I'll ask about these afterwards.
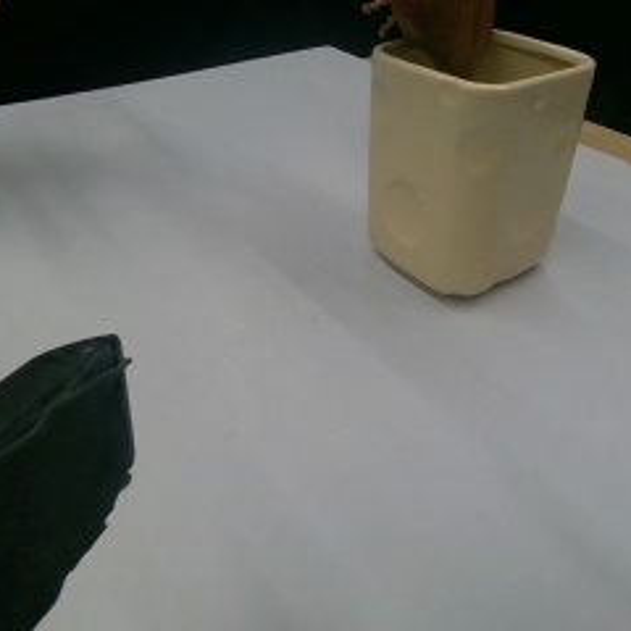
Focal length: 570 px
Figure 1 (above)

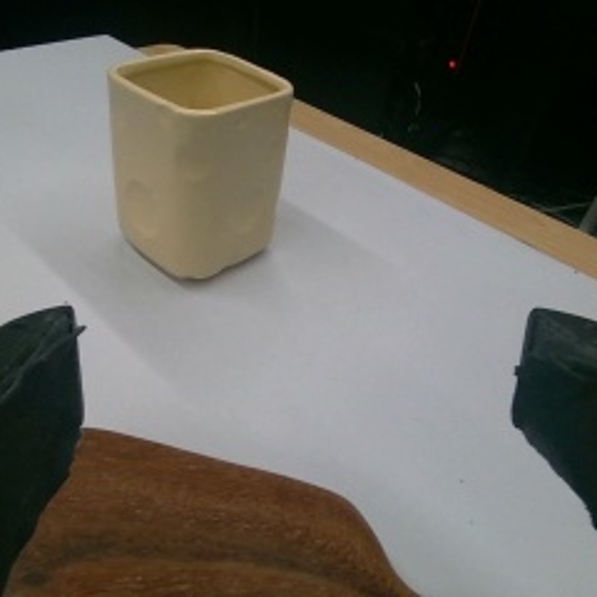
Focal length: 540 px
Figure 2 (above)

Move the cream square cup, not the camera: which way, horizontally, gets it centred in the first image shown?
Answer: left
